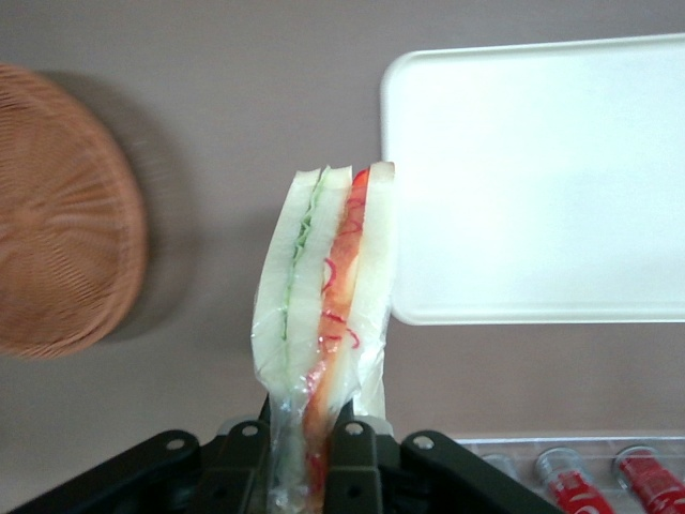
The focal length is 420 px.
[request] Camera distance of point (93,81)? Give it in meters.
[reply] 0.413m
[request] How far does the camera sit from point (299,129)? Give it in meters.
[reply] 0.409m
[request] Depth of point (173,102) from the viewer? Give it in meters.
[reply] 0.412m
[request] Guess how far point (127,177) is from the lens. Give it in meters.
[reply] 0.379m
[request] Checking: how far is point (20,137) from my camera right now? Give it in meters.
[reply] 0.421m
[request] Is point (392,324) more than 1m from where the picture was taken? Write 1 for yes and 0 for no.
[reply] 0
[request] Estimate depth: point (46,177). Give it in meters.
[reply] 0.429m
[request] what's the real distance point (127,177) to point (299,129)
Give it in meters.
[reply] 0.166m
